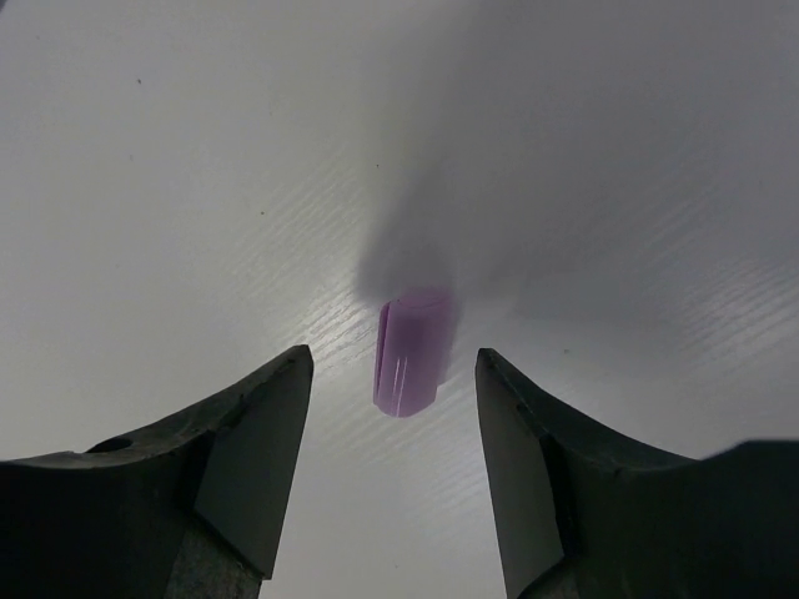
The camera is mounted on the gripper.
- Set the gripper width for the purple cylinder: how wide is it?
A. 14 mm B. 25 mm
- B.
